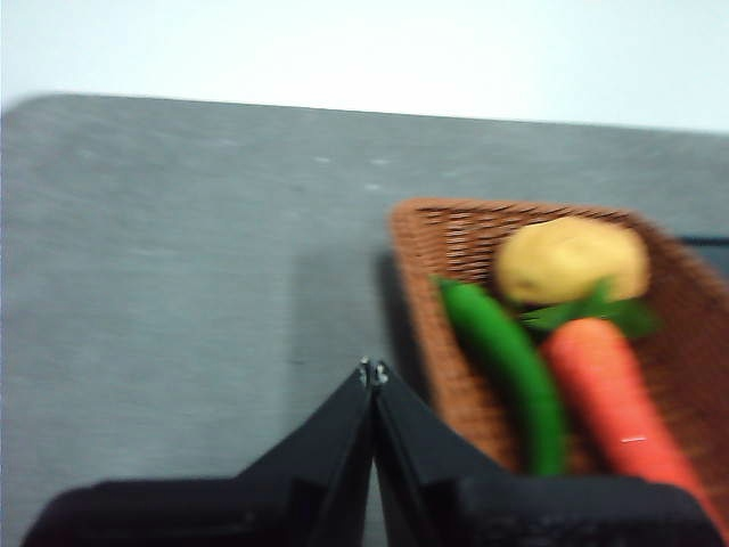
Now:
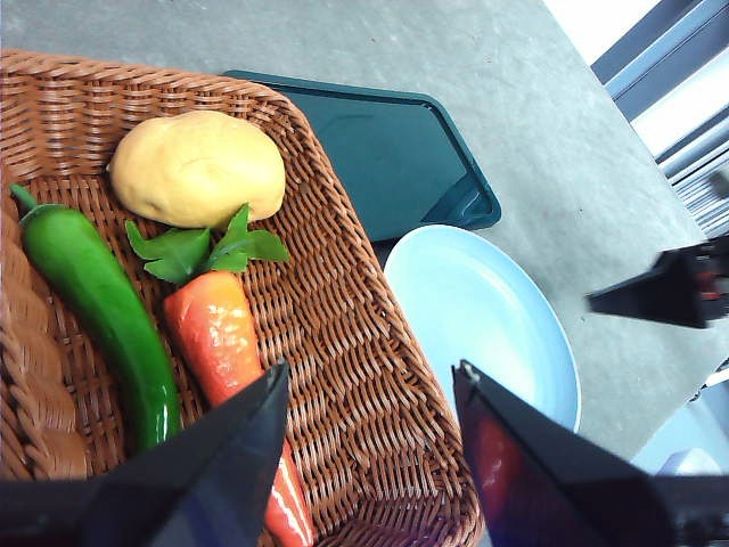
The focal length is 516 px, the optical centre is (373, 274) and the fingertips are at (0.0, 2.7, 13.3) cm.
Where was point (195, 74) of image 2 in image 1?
[551, 204]
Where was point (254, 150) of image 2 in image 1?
[611, 236]
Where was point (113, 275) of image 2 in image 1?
[503, 322]
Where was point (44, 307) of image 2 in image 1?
[455, 349]
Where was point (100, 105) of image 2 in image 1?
[486, 229]
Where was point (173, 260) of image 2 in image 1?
[550, 316]
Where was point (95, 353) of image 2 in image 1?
[491, 389]
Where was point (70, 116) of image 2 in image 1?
[466, 239]
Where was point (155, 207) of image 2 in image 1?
[530, 285]
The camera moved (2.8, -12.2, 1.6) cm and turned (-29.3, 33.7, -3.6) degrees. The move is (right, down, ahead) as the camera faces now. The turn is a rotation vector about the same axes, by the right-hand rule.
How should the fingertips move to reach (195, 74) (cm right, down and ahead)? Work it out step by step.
Match in image 1: (551, 204)
Lens distortion: small
Without the rotation = (551, 204) rotated by (29.3, -33.7, 3.6) degrees = (250, -111)
Shift in y = -111 - 74 = -185 px
Pixels from centre = -111 - 274 = -385 px
Depth = (focal length × move down - pixels from centre × move ahead) / shift = (516 × (-12.2) - (-385) × 1.6) / (-185) = (-6295.2 - (-616)) / (-185) = -5679.2 / (-185) = 30.7 cm
Right of the camera = (x - centre x) × depth / focal length = (195 - 373) × 30.7 / 516 = -10.6 cm
Down from the camera = (y - centre y) × depth / focal length = (74 - 274) × 30.7 / 516 = -11.9 cm
From the fingertips = (right, down, depth) - fingertips = (-10.6, -11.9, 30.7) - (0.0, 2.7, 13.3) = (-10.6, -14.6, 17.4) cm
Would closing now pinch that exact spot? no
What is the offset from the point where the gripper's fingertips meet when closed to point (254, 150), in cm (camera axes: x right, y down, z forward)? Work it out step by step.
Match in image 1: (611, 236)
Lens distortion: small
Without the rotation = (611, 236) rotated by (29.3, -33.7, 3.6) degrees = (309, -49)
Shift in y = -49 - 150 = -199 px
Pixels from centre = -49 - 274 = -323 px
Depth = (focal length × move down - pixels from centre × move ahead) / shift = (516 × (-12.2) - (-323) × 1.6) / (-199) = (-6295.2 - (-516.8)) / (-199) = -5778.4 / (-199) = 29.0 cm
Right of the camera = (x - centre x) × depth / focal length = (254 - 373) × 29.0 / 516 = -6.7 cm
Down from the camera = (y - centre y) × depth / focal length = (150 - 274) × 29.0 / 516 = -7.0 cm
From the fingertips = (right, down, depth) - fingertips = (-6.7, -7.0, 29.0) - (0.0, 2.7, 13.3) = (-6.7, -9.7, 15.7) cm
Would closing now pinch that exact spot? no
